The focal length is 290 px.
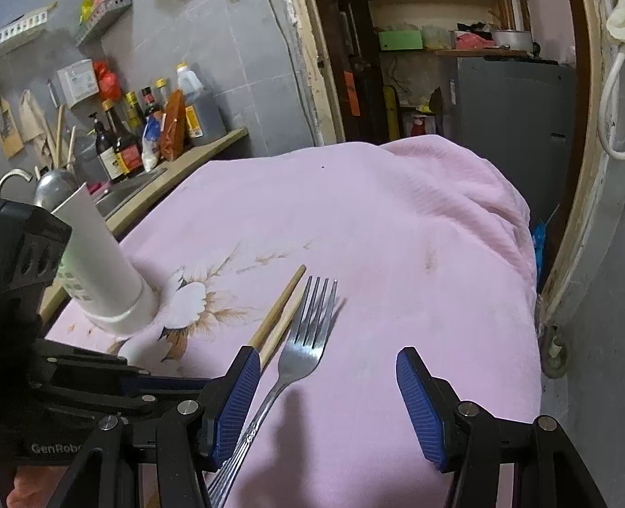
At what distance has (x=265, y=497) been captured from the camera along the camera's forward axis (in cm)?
9.7

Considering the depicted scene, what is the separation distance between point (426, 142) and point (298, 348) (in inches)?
10.41

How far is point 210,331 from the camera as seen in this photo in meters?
0.196

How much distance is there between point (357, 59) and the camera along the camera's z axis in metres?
1.095

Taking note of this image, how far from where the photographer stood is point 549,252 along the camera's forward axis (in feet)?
2.429

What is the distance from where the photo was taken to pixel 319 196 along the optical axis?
0.294 meters

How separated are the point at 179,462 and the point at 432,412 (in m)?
0.073

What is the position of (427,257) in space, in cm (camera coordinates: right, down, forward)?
(8.1, 0.1, 19.1)

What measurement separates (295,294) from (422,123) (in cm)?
158.1

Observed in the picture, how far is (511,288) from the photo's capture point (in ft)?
0.500

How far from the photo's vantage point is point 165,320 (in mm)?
214

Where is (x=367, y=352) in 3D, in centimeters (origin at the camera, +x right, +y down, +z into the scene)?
(3.0, 5.5, 15.2)

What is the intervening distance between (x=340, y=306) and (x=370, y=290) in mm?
23

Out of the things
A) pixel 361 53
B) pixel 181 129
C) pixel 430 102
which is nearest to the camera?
pixel 181 129

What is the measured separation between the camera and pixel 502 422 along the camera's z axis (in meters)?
0.061

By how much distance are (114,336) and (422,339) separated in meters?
0.258

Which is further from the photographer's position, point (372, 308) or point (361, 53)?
point (361, 53)

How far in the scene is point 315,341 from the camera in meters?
0.167

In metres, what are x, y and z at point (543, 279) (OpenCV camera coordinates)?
(0.819, 0.072, 0.773)

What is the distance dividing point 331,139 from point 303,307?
617 mm

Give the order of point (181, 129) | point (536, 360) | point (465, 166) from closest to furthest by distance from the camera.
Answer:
point (536, 360), point (465, 166), point (181, 129)

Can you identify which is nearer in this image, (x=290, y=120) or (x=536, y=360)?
(x=536, y=360)
